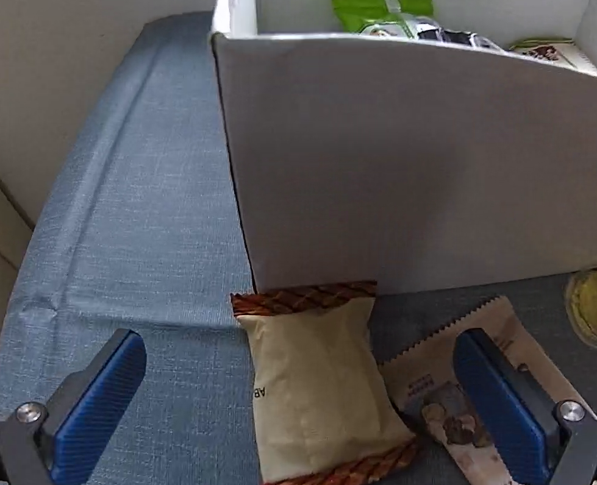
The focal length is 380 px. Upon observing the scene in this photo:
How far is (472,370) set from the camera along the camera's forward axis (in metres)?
0.096

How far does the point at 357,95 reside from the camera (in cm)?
7.0

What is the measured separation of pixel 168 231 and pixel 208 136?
6.9 cm

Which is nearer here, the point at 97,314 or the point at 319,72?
the point at 319,72

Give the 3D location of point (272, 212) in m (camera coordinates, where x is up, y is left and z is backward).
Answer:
(0.008, 0.007, -0.104)

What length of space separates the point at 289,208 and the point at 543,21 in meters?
0.296

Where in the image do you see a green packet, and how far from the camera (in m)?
(380, 12), 0.206 m

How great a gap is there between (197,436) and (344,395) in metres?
0.060

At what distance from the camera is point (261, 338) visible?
138 mm

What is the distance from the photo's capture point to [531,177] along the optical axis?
0.094 meters

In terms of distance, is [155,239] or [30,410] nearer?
[30,410]

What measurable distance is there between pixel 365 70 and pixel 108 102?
0.240 meters

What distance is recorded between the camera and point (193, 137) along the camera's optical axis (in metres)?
0.213

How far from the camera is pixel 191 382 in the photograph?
5.58 inches

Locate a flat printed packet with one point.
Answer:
[468,398]

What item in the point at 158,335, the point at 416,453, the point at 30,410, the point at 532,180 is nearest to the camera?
the point at 30,410

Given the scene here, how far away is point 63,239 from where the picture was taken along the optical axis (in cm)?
17.4

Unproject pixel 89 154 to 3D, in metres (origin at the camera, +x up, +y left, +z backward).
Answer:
(0.054, 0.133, -0.207)

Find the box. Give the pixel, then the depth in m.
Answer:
(461, 167), 0.090 m

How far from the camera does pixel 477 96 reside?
0.069 metres
